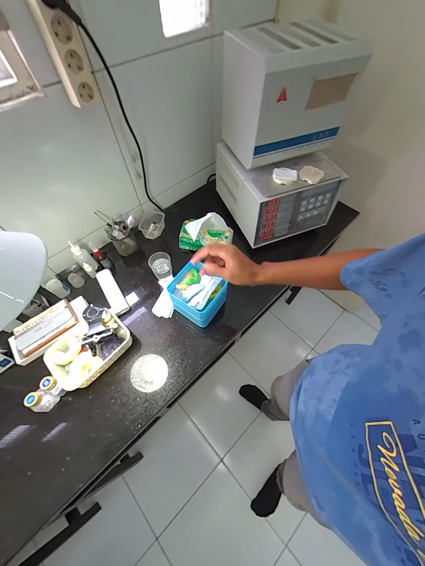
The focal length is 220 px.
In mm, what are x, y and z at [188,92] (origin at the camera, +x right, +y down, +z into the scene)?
(-89, -703, 797)

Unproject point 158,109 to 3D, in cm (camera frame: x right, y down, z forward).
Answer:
(-22.5, -72.3, 90.1)

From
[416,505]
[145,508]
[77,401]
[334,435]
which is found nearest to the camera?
[416,505]

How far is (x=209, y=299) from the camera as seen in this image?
60.1cm

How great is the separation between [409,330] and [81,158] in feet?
3.510

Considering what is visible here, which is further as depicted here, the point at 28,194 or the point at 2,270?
the point at 28,194

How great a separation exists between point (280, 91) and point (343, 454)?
72.1 centimetres

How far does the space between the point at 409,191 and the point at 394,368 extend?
2.888 feet

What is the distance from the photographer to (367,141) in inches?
29.34

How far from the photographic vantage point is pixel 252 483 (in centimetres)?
105.3

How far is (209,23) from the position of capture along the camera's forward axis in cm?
67.4

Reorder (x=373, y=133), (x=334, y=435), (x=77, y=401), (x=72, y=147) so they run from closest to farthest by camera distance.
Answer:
(x=334, y=435), (x=77, y=401), (x=373, y=133), (x=72, y=147)

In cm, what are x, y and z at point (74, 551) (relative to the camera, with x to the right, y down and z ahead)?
(-67.7, 131.0, 106.0)

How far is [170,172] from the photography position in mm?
1213

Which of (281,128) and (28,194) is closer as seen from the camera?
(281,128)

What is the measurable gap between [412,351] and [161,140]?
1211 millimetres

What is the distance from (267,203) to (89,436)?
781 millimetres

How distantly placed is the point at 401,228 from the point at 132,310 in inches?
43.48

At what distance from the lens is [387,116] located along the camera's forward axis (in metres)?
0.661

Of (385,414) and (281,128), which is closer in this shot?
(385,414)

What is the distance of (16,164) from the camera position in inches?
30.65

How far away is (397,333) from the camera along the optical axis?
235 millimetres

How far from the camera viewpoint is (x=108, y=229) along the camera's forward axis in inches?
29.20
